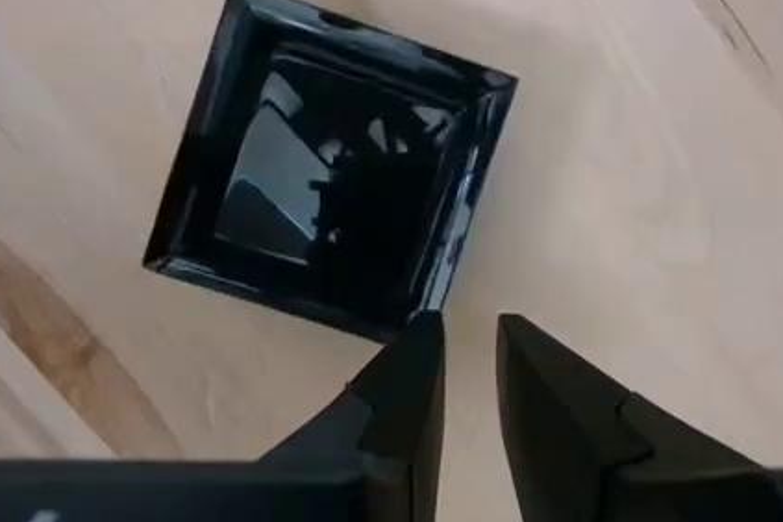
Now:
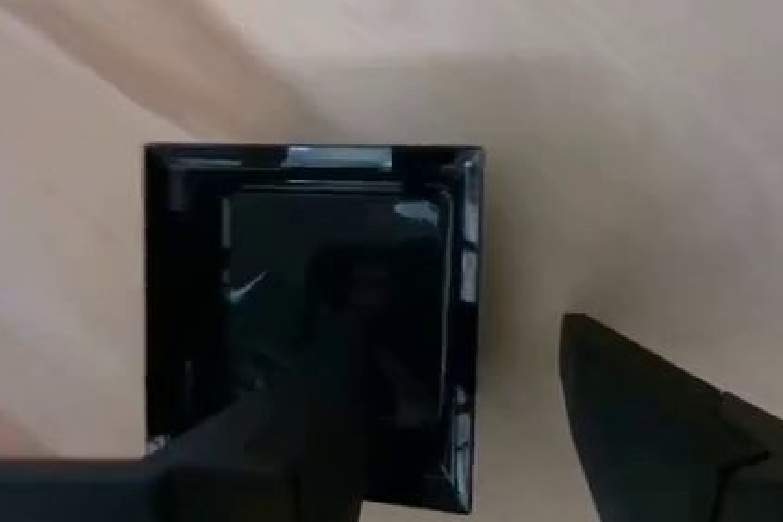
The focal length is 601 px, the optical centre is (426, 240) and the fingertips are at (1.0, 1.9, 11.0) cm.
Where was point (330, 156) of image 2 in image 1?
[386, 46]
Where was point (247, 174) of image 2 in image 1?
[303, 38]
